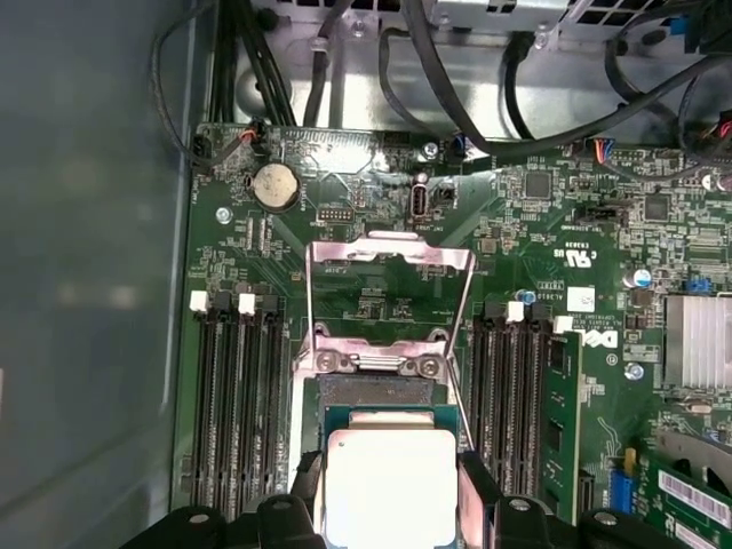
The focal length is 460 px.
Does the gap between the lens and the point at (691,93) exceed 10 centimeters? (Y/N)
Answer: Y.
